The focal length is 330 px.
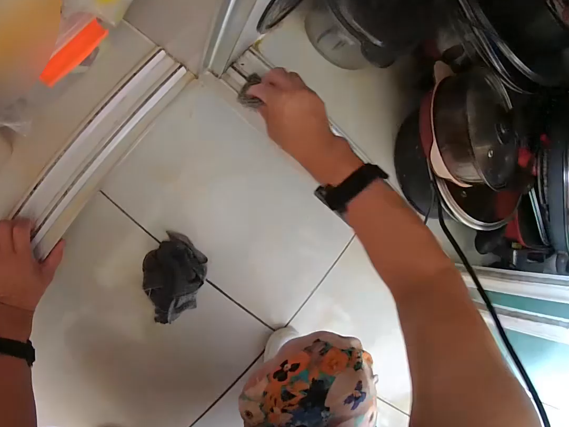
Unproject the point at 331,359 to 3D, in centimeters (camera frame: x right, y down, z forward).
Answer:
(4.9, 13.8, 28.5)

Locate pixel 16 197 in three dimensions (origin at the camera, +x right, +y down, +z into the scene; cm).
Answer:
(-35.5, -1.6, 32.5)

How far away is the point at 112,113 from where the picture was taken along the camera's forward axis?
0.37m

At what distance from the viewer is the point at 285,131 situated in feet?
1.21

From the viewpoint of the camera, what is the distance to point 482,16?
1.161ft

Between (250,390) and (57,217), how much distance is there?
322 millimetres

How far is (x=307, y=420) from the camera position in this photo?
256mm

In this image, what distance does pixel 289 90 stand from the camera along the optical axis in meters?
0.38

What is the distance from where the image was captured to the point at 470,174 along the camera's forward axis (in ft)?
1.35

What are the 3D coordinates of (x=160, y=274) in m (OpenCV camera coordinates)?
(-0.205, 0.106, 0.513)

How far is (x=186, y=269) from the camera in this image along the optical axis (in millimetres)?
521

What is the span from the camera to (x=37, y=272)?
1.048 feet

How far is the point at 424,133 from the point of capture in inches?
16.32
